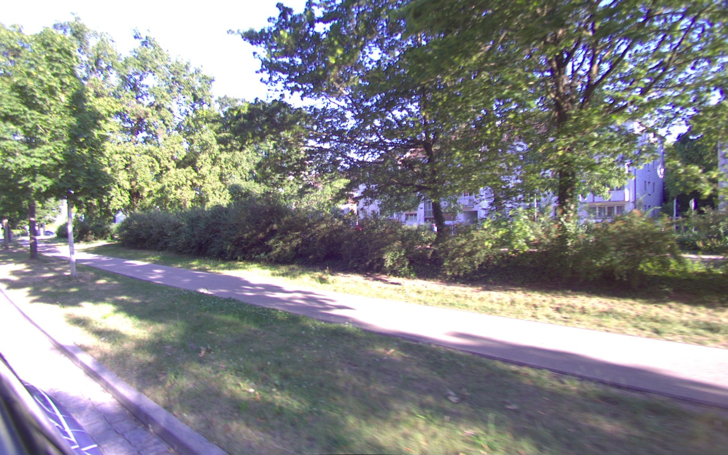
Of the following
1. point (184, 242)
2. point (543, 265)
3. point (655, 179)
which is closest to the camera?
point (543, 265)

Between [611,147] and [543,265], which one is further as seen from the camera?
[611,147]

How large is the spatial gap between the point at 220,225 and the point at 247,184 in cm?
4811

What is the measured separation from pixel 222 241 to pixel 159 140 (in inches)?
677

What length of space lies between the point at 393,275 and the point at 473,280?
1.98 m

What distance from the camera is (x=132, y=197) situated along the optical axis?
30080 millimetres

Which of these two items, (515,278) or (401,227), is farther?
(401,227)

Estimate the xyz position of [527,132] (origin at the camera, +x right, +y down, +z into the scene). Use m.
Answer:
(5.59, -3.00, 12.49)

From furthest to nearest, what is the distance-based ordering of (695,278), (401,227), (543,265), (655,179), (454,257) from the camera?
1. (655,179)
2. (401,227)
3. (454,257)
4. (543,265)
5. (695,278)

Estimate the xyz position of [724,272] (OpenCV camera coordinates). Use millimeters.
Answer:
(6258, 769, 6471)

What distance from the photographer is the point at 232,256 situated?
1432 cm

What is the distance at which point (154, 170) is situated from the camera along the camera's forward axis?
32821mm

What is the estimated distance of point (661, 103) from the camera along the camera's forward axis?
22.0 feet

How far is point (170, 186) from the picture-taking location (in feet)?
88.1

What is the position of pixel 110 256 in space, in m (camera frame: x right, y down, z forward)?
(-10.92, 1.31, 16.69)

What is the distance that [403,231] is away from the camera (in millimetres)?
9465

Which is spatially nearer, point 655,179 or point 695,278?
point 695,278

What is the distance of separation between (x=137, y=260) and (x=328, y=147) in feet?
29.1

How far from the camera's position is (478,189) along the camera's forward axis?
11922 mm

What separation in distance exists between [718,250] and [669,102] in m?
2.61

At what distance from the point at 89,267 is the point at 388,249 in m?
10.0

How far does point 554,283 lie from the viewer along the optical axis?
699 centimetres

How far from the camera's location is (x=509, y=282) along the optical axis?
24.2 feet
